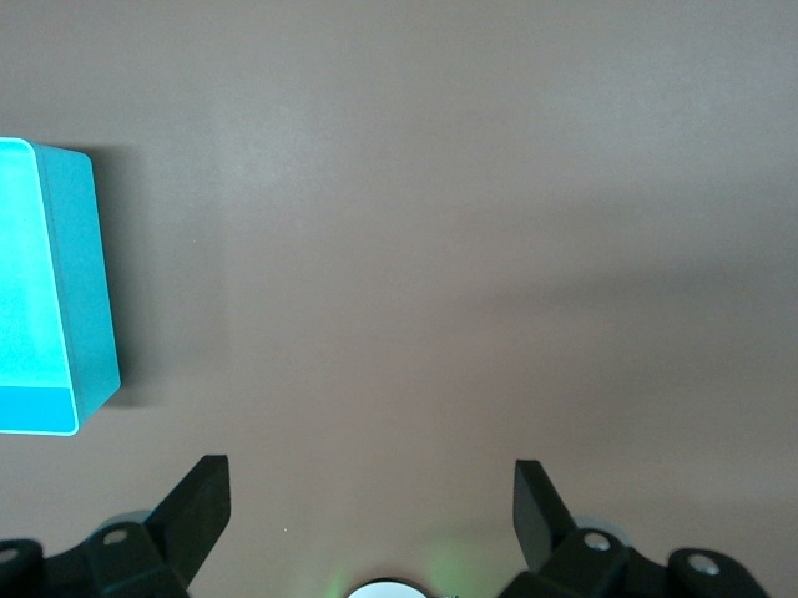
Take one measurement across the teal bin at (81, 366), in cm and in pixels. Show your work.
Actual size ≈ 31.8 cm
Opposite edges: (59, 150), (59, 434)
Size in pixels = 434 - 150 = 284 px
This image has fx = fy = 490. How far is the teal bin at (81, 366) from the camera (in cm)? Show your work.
Distance = focal length × actual size / size in pixels = 490 × 31.8 / 284 = 54.9 cm
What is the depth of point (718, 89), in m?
0.53
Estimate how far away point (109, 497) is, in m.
0.68
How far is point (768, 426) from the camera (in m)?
0.63
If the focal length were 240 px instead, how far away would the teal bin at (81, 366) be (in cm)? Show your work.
Distance = focal length × actual size / size in pixels = 240 × 31.8 / 284 = 26.9 cm
